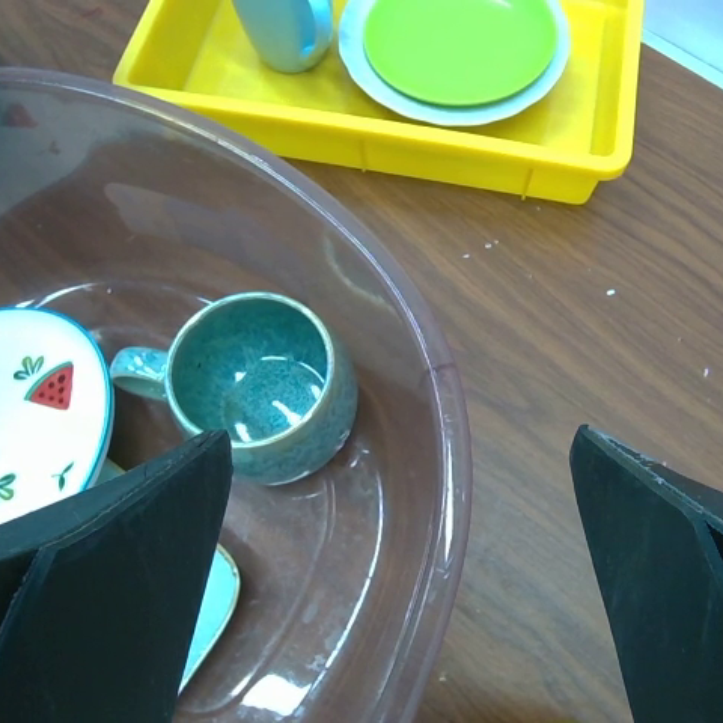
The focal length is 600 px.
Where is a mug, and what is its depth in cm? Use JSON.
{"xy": [253, 368], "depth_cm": 39.6}
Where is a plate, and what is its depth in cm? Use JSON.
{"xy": [461, 53], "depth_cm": 46.0}
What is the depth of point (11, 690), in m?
0.069
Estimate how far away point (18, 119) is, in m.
0.313
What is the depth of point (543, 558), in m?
0.367
